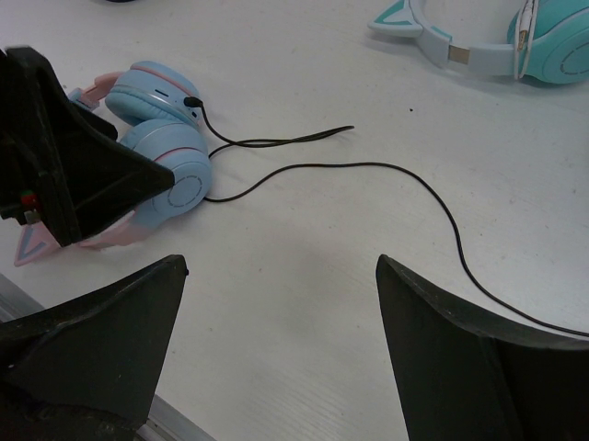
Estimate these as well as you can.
For someone facing the camera, would it be right to tell them the teal headset at (559, 57) is on their left compared to the pink cat ear at (38, 243)?

yes

If one arm comes in from the left edge of the photo and another from the right, which arm is nearer to the teal headset at (559, 57), left or right?

right

Treating the picture as a map oriented with south at the top, which is further south: the teal headset at (559, 57) or the pink cat ear at (38, 243)?

the teal headset

